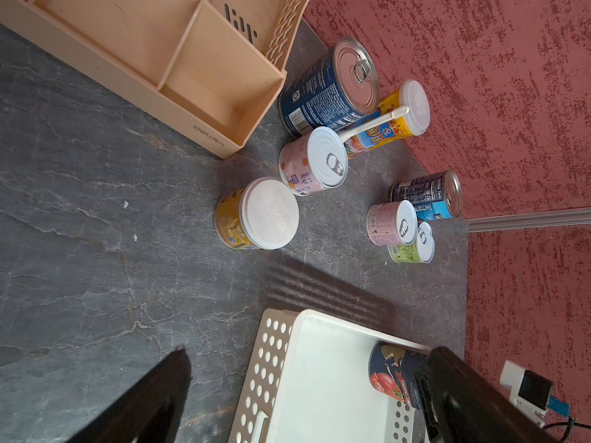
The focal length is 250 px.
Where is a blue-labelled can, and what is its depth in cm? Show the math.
Pixel: (332, 96)
Edges: (308, 68), (352, 122)
Apparent size = sqrt((352 - 308)^2 + (122 - 68)^2) = 70 px
True size: about 8.6 cm
Depth = focal length * true size / apparent size = 250 * 8.6 / 70 = 30.7 cm
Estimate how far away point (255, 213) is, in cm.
23.0
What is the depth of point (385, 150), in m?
0.538
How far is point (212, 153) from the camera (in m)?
0.285
